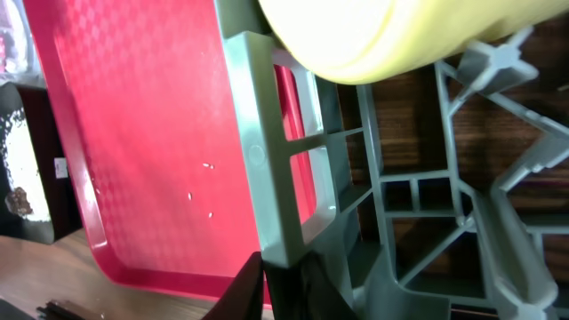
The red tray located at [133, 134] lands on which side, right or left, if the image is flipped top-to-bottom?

Left.

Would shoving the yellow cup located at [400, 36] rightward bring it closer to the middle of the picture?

No.

